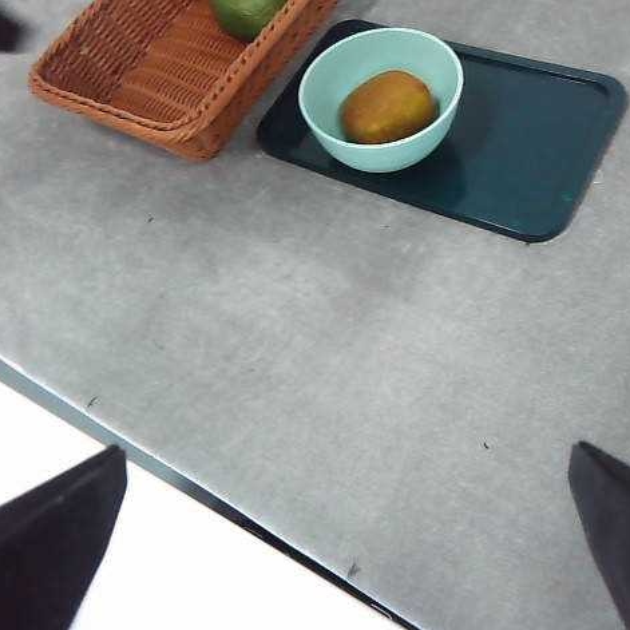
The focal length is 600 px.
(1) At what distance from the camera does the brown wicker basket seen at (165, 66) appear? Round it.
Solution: I'd estimate 57 cm.
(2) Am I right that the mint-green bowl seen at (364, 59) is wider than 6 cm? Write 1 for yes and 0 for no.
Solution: 1
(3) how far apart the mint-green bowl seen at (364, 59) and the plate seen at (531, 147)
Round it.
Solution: Best guess: 15 cm.
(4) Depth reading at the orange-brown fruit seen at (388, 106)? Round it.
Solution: Depth: 45 cm.
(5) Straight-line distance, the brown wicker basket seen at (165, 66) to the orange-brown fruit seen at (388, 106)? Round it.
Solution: Just about 25 cm.
